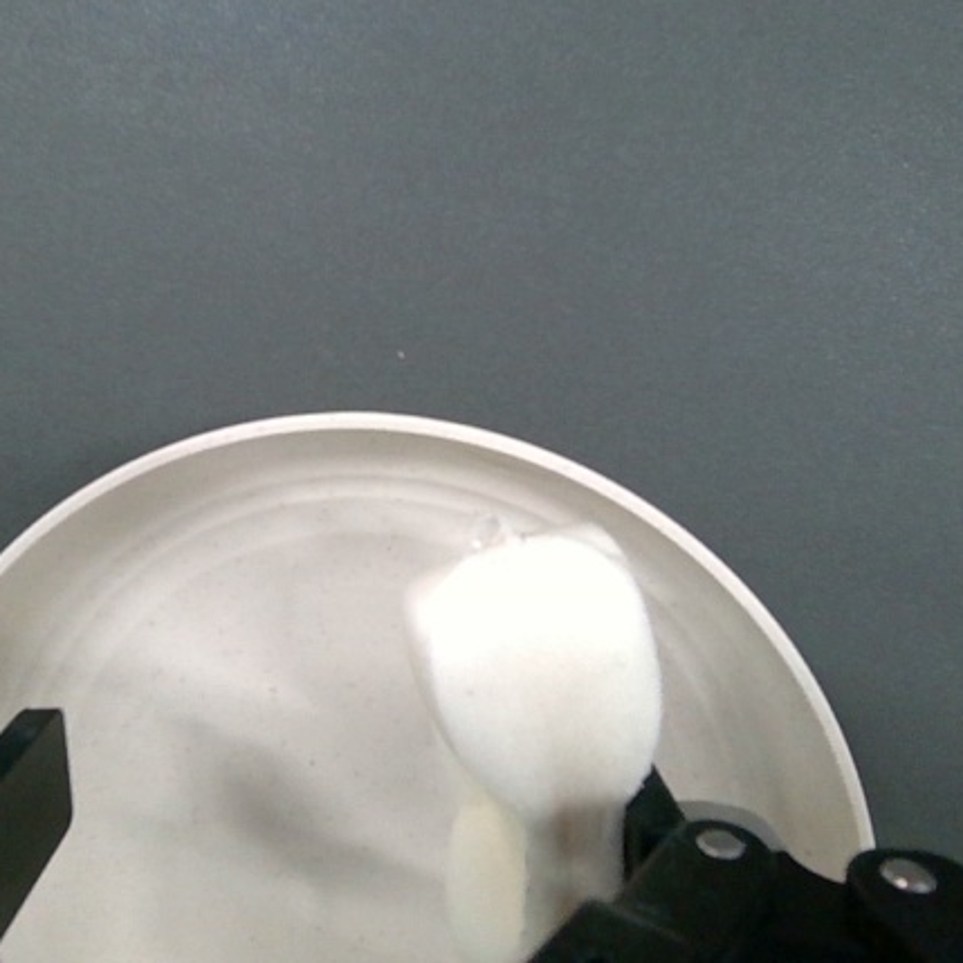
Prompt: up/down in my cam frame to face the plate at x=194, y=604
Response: Aiming the end effector at the plate at x=194, y=604 requires, in the camera image, a move up.

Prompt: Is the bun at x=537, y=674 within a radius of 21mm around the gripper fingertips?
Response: no

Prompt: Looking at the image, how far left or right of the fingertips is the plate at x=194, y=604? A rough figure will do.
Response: The left-right offset of the plate at x=194, y=604 with respect to the end effector is 30mm left.

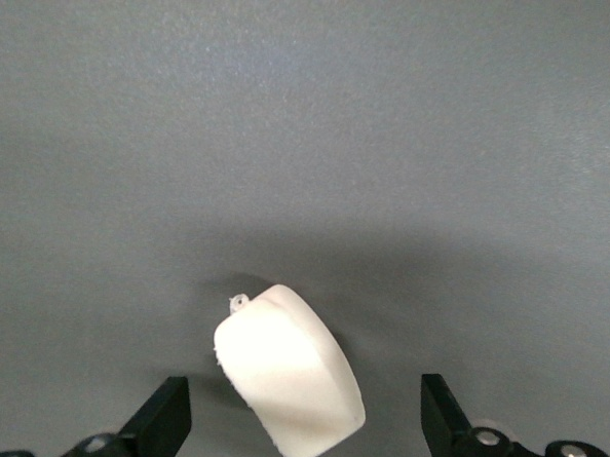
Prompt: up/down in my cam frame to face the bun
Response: Aiming the end effector at the bun requires, in the camera image, a move up.

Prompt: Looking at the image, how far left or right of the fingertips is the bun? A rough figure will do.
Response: The left-right offset of the bun with respect to the end effector is 4mm left.

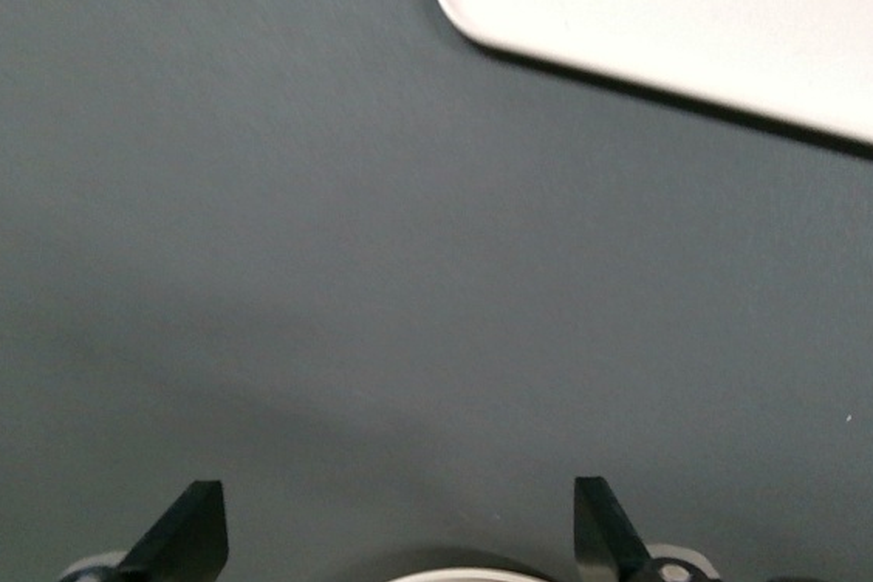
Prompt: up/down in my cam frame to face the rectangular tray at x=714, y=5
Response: Aiming the end effector at the rectangular tray at x=714, y=5 requires, in the camera image, a move up.

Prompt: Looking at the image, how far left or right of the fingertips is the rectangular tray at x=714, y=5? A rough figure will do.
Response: The left-right offset of the rectangular tray at x=714, y=5 with respect to the end effector is 123mm right.

